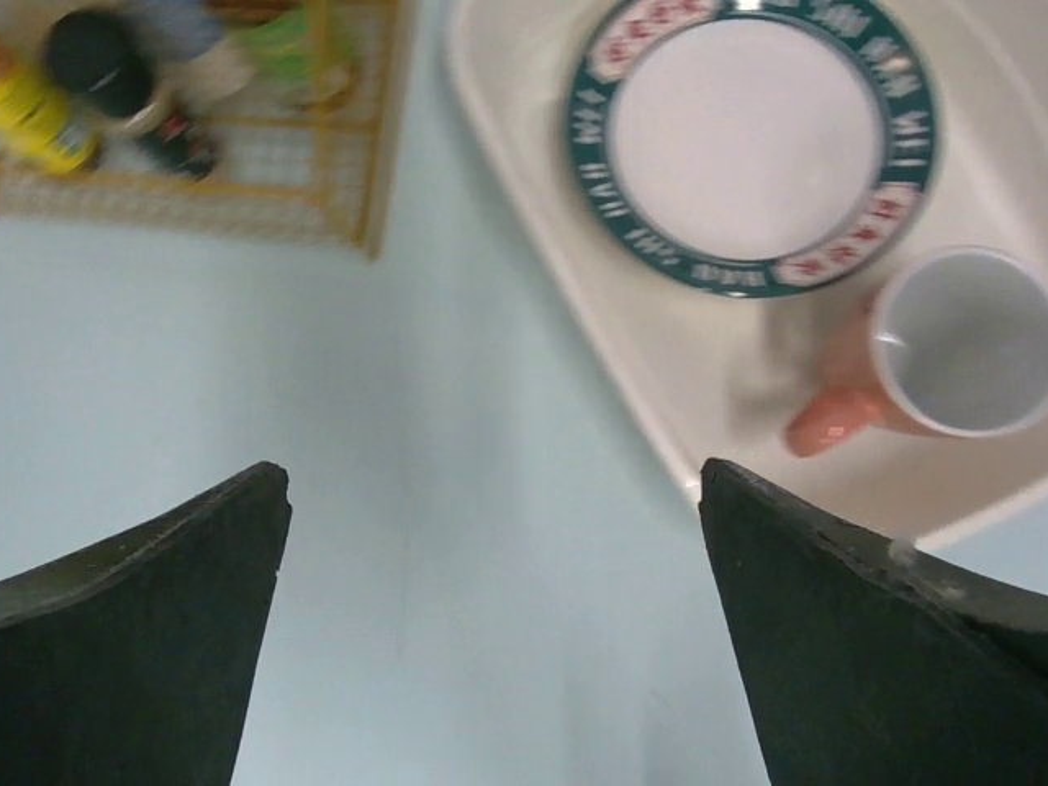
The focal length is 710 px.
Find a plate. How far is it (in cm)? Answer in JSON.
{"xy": [752, 107], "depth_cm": 40.2}
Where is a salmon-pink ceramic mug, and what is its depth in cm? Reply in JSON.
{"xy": [950, 359], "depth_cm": 34.6}
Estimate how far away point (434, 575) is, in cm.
40.3
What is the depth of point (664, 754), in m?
0.388
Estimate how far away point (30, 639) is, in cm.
6.7
